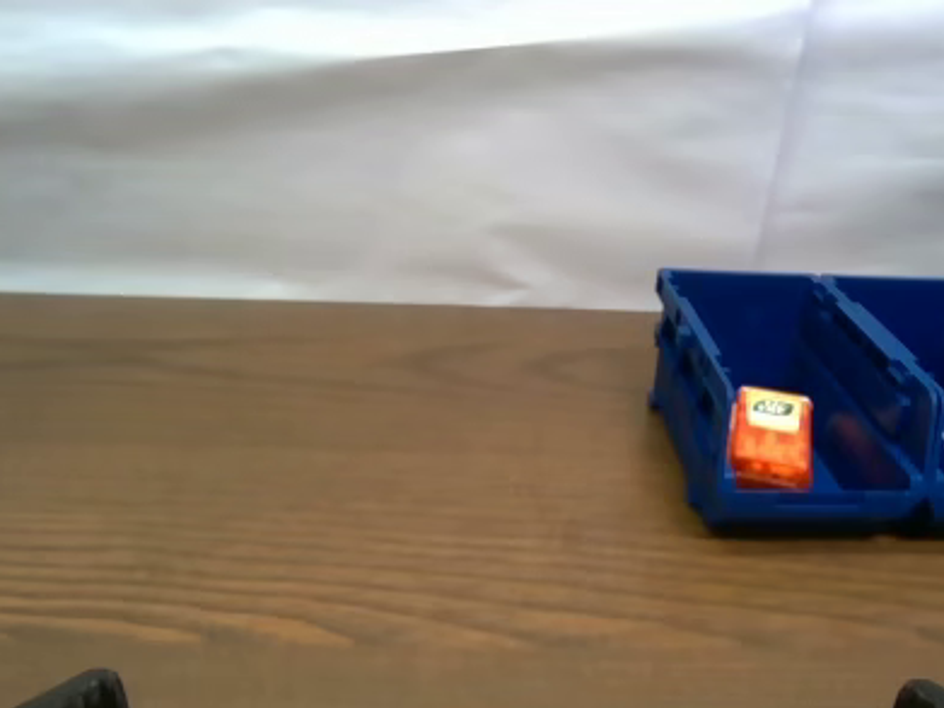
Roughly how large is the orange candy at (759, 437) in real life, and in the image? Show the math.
Actual size ≈ 3.9 cm
Edge pixels: (730, 436), (810, 439)
Apparent size = sqrt((810 - 730)^2 + (439 - 436)^2) = 80 px
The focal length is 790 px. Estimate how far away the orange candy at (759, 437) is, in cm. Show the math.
Depth = focal length * actual size / apparent size = 790 * 3.9 / 80 = 38.5 cm
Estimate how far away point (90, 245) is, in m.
0.598
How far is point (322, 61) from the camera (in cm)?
52.9
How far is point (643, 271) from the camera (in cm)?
60.1
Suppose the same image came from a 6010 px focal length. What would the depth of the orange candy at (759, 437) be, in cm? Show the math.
Depth = focal length * actual size / apparent size = 6010 * 3.9 / 80 = 293.0 cm
